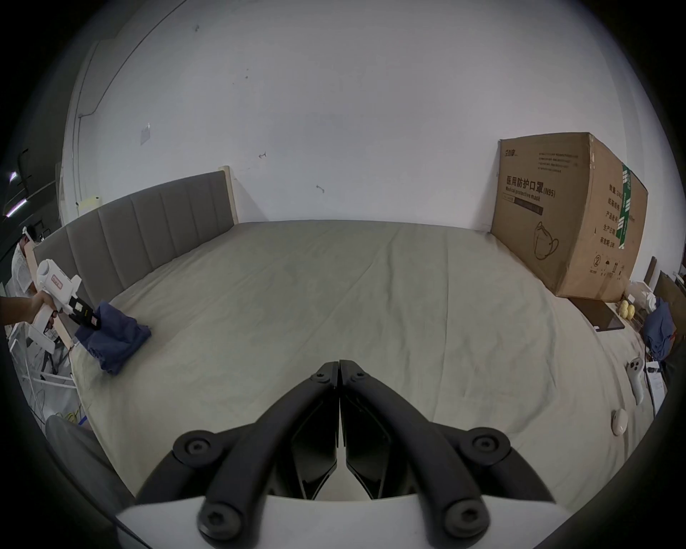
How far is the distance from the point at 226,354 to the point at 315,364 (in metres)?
0.162

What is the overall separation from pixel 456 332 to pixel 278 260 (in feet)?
1.745

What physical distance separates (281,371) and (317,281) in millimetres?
261

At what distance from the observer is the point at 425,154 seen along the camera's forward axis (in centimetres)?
80.6

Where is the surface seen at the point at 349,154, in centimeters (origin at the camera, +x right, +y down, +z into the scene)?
(3.3, -59.3, 88.5)

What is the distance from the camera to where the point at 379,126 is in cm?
78.7

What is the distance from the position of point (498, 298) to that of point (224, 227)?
131.8 cm

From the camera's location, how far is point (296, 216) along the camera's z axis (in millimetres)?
1104

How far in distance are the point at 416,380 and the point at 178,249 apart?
105.3 centimetres

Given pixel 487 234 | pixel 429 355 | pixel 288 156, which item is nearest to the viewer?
pixel 429 355

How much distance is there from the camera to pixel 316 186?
3.279 ft

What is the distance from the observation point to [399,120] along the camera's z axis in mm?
752

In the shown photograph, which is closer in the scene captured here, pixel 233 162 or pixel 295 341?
pixel 295 341

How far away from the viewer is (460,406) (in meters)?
0.207

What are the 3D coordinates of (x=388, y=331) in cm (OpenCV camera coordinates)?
(8.0, 10.0, 34.4)

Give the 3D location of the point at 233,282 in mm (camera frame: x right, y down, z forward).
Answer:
(-306, 20, 511)

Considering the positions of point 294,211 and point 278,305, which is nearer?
point 278,305

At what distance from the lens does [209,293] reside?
0.467 metres

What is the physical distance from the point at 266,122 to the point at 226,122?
1.010ft

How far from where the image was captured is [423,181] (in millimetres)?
873

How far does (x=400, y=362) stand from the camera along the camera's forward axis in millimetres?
285

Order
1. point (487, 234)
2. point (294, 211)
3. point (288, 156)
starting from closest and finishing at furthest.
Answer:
point (487, 234) → point (288, 156) → point (294, 211)

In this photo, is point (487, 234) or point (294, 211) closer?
point (487, 234)
